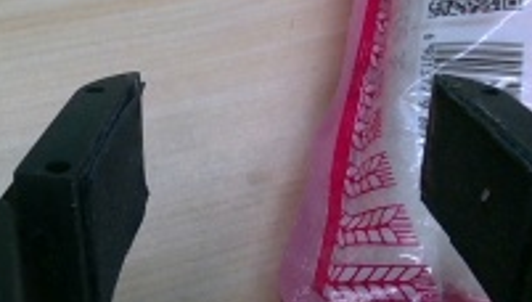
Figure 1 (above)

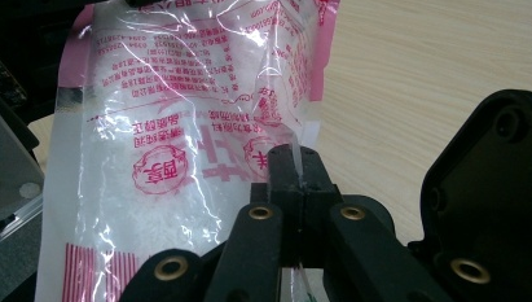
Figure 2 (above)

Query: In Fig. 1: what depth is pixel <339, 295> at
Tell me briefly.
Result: From where the picture was taken, pixel <339, 295> is about 122 mm away.
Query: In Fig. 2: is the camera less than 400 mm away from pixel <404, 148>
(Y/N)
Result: Y
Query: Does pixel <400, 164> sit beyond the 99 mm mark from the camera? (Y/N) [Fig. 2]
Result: Y
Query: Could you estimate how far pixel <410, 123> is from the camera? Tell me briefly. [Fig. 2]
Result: From the lens, pixel <410, 123> is about 269 mm away.
